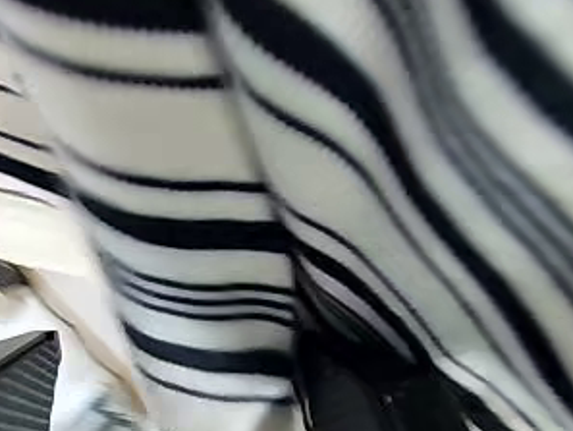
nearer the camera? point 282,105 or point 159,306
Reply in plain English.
Point 282,105 is closest.
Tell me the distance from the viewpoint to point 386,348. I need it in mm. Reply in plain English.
Estimated at 82 mm.
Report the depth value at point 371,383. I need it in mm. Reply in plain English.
74 mm or so.
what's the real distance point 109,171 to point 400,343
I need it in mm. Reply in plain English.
Looks like 45 mm.
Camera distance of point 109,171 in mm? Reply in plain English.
I'd say 78 mm.
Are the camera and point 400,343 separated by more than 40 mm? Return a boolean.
True
